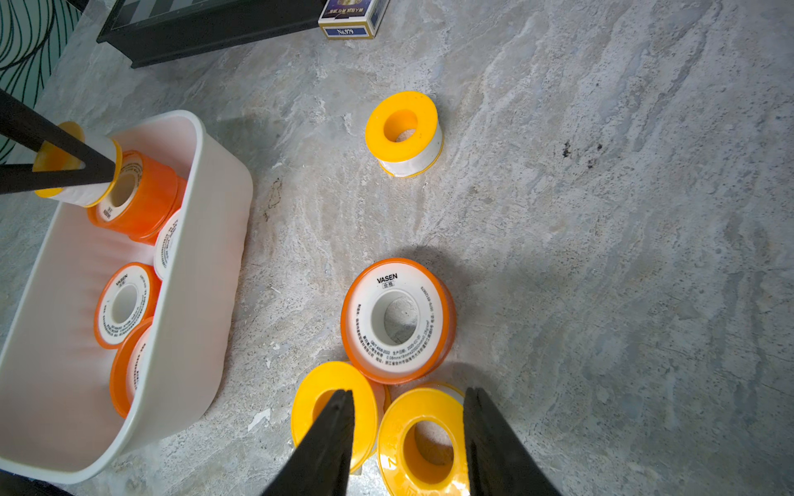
fingertips to the orange spool @ <133, 211>: Left: 8.8 inches, up: 0.3 inches, forward: 6.1 inches
in-hand camera vertical offset from the gripper axis to the white storage box @ <72, 416>: Down: 5.2 inches
end effector to the white storage box @ <72, 416> axial: 3.2 inches
